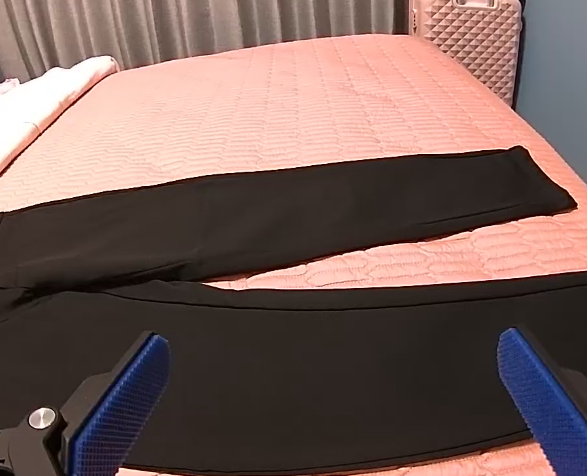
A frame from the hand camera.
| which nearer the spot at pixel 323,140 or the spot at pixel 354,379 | the spot at pixel 354,379 |
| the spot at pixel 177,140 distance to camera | 725 millimeters |
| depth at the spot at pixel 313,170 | 572 millimeters |
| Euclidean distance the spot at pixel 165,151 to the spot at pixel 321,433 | 576 millimeters |
